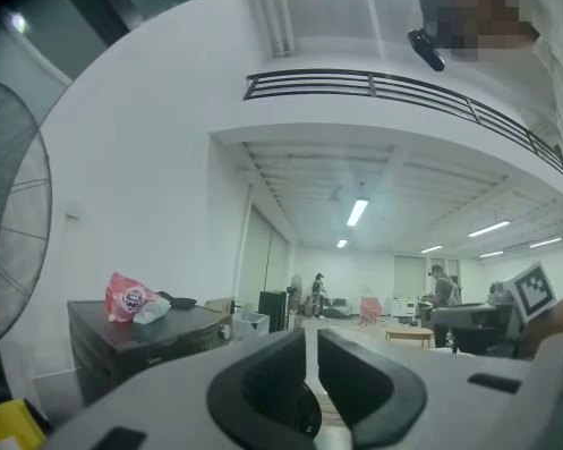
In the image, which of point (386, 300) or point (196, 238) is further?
point (386, 300)

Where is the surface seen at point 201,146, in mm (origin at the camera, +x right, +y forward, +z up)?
(-817, 1649, 791)

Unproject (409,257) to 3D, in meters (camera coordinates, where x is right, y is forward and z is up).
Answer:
(4.805, 5.250, -1.148)

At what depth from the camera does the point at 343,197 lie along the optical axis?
3.181m

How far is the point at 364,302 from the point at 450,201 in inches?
169.62

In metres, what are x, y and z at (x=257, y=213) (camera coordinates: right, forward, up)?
(-0.501, 3.648, 0.241)

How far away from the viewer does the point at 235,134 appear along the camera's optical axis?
1730 mm

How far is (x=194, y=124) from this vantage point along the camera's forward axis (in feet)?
4.931

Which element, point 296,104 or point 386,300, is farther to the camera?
point 386,300

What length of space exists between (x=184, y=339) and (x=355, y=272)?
6127 mm

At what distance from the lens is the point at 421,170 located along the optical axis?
6.253 feet

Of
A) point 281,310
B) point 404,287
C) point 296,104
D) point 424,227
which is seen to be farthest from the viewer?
point 404,287

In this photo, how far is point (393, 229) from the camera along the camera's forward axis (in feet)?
13.522

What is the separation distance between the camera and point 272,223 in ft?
14.824

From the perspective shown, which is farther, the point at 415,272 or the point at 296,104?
the point at 415,272

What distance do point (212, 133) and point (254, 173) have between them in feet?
3.543

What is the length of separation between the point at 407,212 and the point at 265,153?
3.101 metres

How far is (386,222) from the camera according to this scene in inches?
149.96

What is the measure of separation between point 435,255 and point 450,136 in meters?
6.283

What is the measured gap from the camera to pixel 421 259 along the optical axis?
5.087 m

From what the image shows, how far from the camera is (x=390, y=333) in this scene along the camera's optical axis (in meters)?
2.453

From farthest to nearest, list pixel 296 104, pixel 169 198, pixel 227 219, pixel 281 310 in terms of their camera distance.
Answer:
pixel 281 310 > pixel 227 219 > pixel 296 104 > pixel 169 198

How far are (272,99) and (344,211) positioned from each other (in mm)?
2774
